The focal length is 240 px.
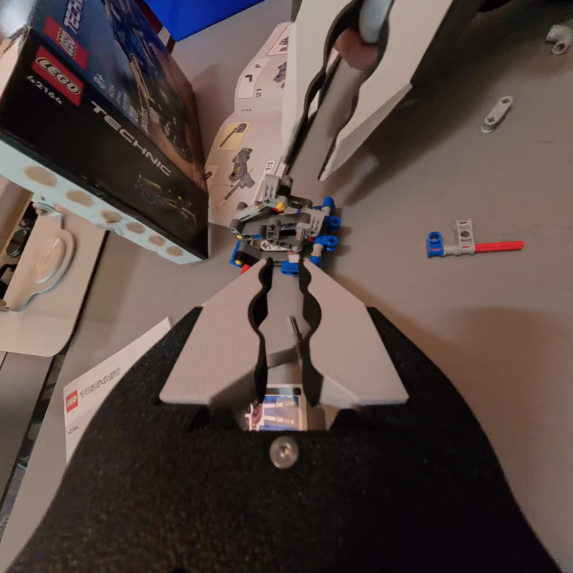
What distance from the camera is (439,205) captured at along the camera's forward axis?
165 mm

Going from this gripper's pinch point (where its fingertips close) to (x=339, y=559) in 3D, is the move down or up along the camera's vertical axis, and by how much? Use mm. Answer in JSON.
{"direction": "down", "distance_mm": 57}

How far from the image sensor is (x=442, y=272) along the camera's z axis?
0.153 meters

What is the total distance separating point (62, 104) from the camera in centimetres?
12.5

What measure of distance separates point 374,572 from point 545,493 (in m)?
0.139

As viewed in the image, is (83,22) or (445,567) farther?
(83,22)

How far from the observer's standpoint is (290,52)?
130mm

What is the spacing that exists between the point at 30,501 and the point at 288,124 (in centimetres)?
37.1

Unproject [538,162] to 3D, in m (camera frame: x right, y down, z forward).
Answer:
(0.158, -0.078, 0.151)

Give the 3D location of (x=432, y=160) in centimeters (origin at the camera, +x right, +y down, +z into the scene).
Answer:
(10.7, -9.2, 17.6)

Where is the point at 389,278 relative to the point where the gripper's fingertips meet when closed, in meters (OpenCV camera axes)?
(0.070, 0.009, 0.010)

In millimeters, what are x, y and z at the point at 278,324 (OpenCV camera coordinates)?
(-6, 29, 181)

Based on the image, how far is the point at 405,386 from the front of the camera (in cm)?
6.7

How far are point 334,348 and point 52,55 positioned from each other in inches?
8.07

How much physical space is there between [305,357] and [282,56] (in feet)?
1.066

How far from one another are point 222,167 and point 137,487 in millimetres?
260

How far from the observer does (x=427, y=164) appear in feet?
0.578

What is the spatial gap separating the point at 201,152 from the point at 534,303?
31.1 centimetres

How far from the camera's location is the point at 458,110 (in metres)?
0.180

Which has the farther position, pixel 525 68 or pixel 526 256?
pixel 525 68

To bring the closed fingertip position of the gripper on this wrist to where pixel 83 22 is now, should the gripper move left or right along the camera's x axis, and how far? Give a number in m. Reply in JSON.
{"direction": "left", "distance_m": 0.132}

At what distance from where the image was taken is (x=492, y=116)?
6.39 inches

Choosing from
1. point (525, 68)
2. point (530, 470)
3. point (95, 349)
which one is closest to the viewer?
point (530, 470)

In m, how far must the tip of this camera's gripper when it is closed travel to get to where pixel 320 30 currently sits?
0.122

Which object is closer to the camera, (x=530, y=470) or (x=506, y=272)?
(x=530, y=470)

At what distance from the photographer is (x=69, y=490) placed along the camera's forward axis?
4.7 cm

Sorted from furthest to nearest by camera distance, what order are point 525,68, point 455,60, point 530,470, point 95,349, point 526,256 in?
1. point 95,349
2. point 455,60
3. point 525,68
4. point 526,256
5. point 530,470
